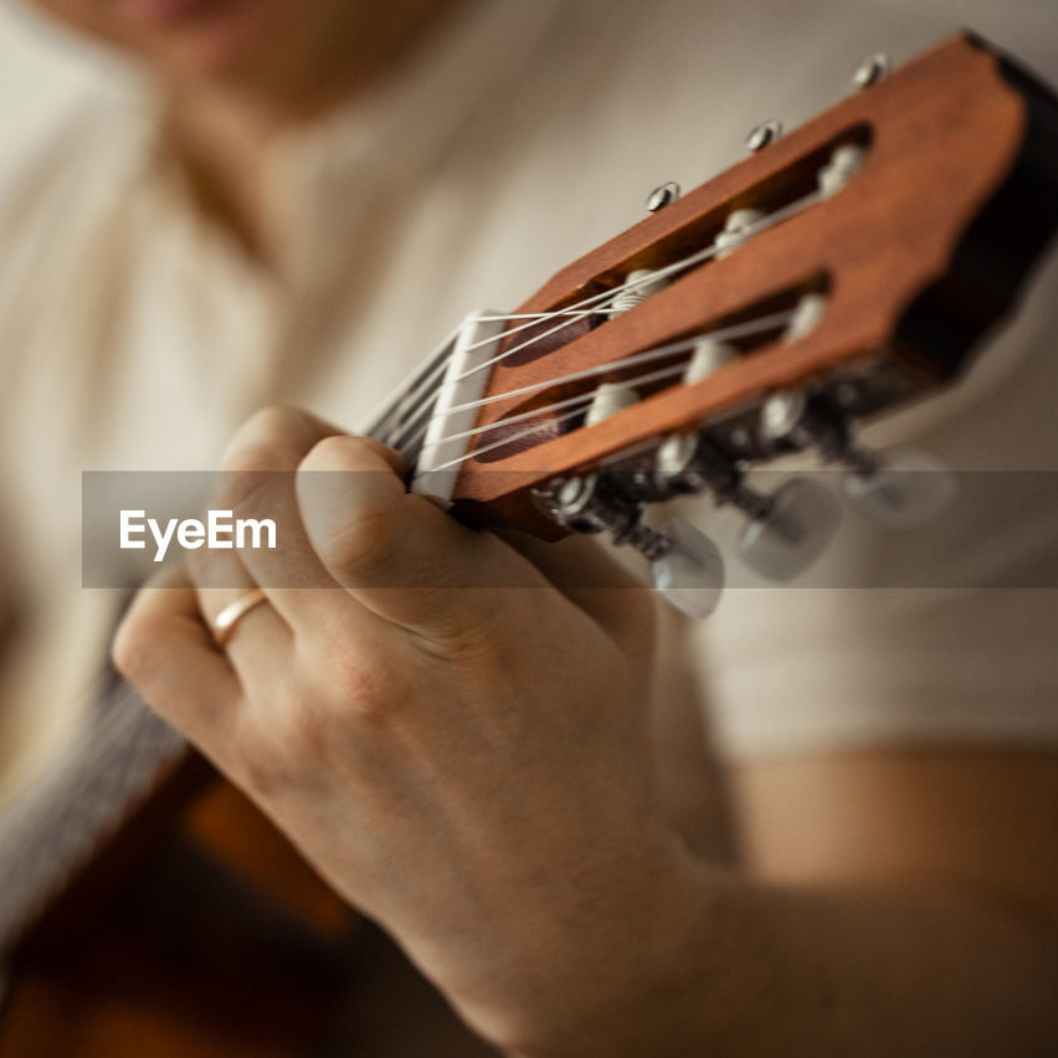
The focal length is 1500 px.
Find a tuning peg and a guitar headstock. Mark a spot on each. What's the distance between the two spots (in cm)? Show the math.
Tuning peg: at (869, 472), depth ≈ 36.0 cm
Guitar headstock: at (761, 312), depth ≈ 37.0 cm
Gap in the image plane ≈ 4.6 cm
Depth gap = 37.0 - 36.0 = 1.0 cm
Distance = √(gap in the image plane² + depth gap²) = √(4.6² + 1.0²) = 4.7 cm
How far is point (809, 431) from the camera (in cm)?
34.9
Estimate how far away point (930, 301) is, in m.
0.331
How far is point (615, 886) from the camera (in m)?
0.478
